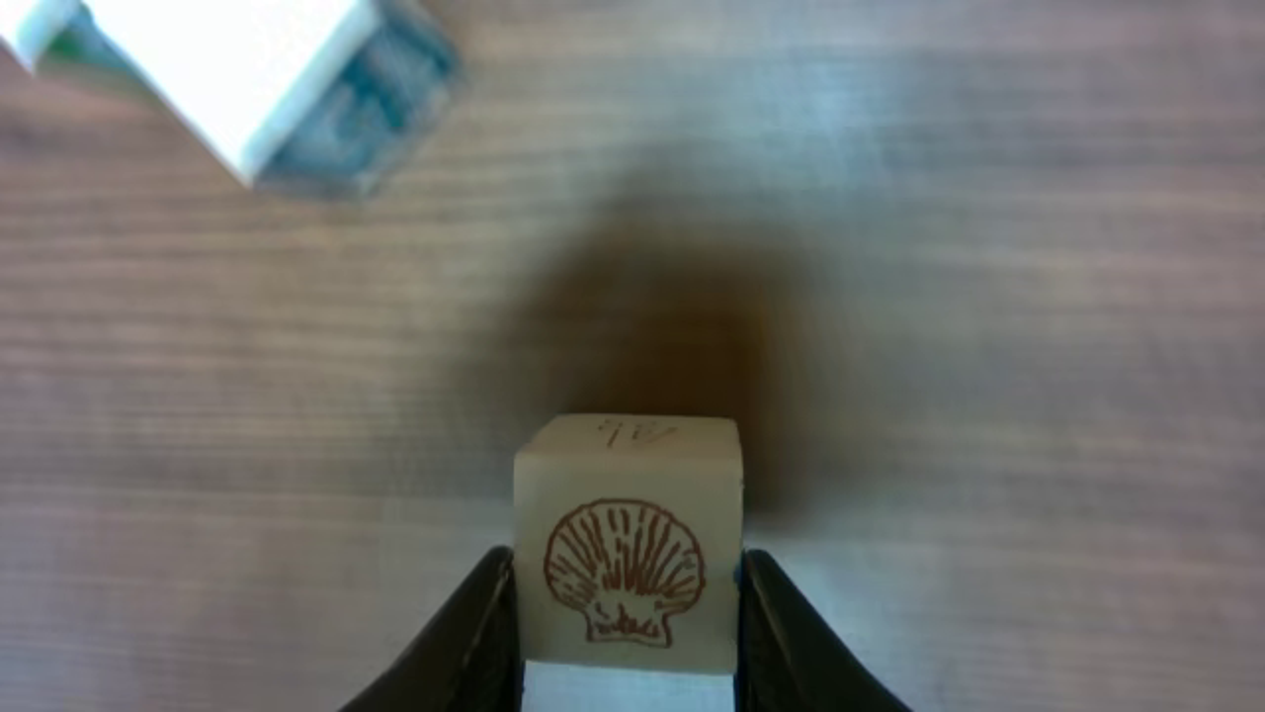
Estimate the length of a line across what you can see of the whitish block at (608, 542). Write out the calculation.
True span ≈ 3.0 cm
Opposite edges: (516, 540), (739, 546)
Span in the image = √((739 − 516)² + (546 − 540)²) = 223 px
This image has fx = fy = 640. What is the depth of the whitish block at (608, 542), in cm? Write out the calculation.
Distance = focal length × true span / span in the image = 640 × 3.0 / 223 = 8.6 cm
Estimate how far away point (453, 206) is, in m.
0.111
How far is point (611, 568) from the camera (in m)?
0.084
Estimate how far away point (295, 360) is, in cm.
11.9
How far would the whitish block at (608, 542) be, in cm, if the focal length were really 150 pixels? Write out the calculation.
Distance = focal length × true span / span in the image = 150 × 3.0 / 223 = 2.0 cm
